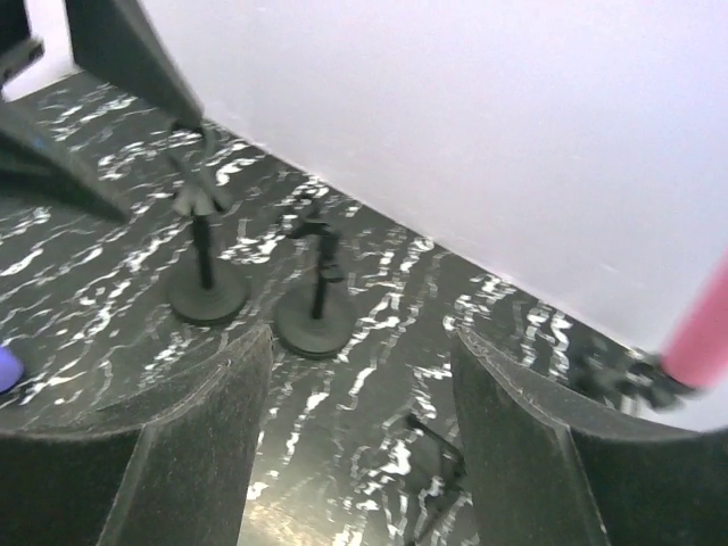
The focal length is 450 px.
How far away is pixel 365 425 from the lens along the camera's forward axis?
0.554 meters

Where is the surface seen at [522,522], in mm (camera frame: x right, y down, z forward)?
(29, 45, 81)

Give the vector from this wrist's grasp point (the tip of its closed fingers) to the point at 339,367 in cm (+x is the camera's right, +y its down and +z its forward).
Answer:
(-3.2, 10.0, 44.3)

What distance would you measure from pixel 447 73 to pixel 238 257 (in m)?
0.388

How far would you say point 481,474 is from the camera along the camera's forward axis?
0.356 ft

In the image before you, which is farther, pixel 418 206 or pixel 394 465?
pixel 418 206

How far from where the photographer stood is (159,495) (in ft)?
0.222

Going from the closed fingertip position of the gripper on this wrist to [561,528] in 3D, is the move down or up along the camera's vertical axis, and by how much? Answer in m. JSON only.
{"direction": "down", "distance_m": 0.019}

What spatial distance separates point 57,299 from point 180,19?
0.483 m

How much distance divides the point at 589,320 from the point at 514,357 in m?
0.167

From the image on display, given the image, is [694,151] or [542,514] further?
[694,151]

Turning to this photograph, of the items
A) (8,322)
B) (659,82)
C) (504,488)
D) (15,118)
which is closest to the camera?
(504,488)

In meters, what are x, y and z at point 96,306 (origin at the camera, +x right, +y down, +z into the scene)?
(-0.348, 0.038, 0.573)

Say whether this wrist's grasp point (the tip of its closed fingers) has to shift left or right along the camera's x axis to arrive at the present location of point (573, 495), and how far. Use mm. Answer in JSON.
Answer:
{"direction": "right", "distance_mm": 31}

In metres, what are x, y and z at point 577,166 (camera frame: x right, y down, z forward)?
(0.276, -0.144, 0.576)

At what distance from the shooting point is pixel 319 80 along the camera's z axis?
2.202 ft

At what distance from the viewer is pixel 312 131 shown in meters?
0.739

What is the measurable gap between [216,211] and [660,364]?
1.244 feet

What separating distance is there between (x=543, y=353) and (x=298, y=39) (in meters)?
0.589

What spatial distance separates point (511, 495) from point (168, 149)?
2.666ft

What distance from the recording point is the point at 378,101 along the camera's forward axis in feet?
2.129

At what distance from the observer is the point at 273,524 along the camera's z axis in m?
0.471

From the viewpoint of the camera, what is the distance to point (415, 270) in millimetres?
718

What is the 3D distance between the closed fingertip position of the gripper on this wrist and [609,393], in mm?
213

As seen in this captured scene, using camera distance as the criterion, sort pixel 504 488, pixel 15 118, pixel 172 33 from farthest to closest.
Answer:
pixel 172 33 > pixel 15 118 > pixel 504 488

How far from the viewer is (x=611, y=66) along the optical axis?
48.7 cm

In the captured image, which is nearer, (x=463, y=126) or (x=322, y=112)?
(x=463, y=126)
